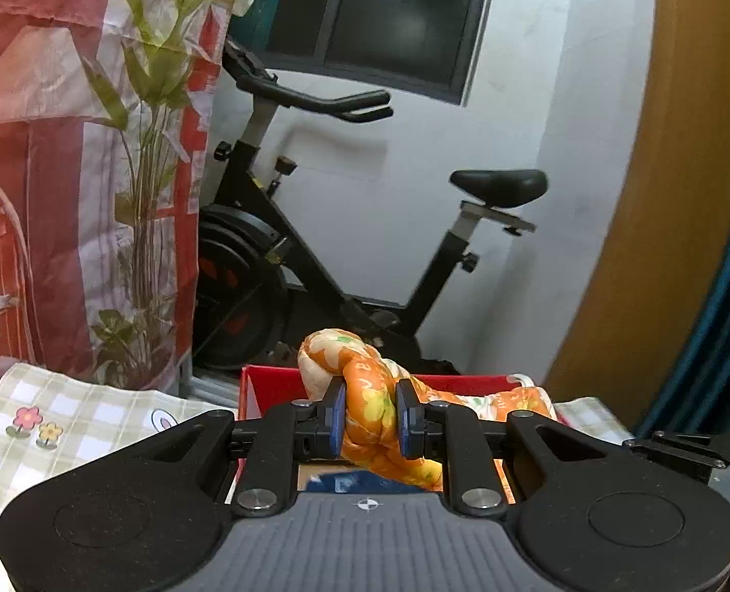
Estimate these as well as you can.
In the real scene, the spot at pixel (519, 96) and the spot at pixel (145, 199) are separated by 108.6cm, point to point.
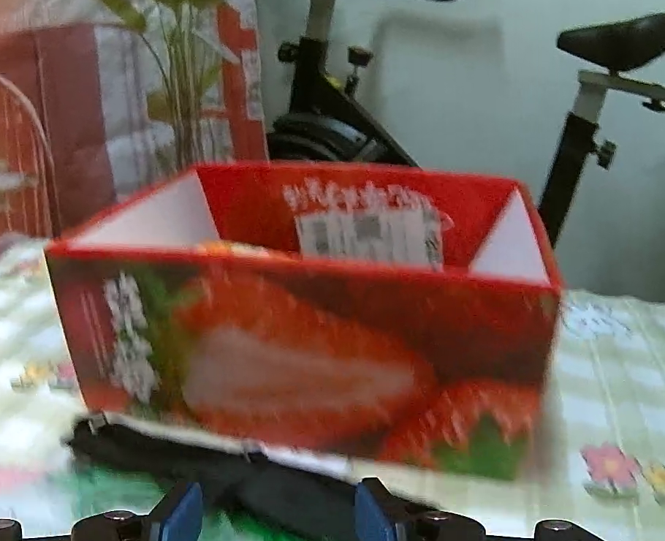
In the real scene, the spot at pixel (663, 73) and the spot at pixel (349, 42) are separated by 79.5cm, point to point.
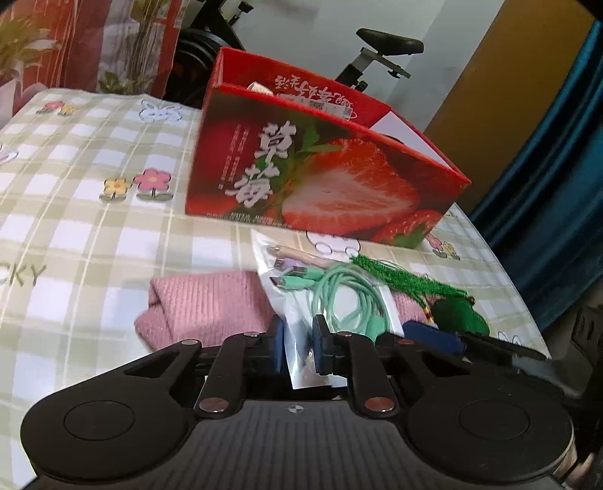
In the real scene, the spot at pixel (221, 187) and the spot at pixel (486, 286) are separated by 43.9cm, point to point.
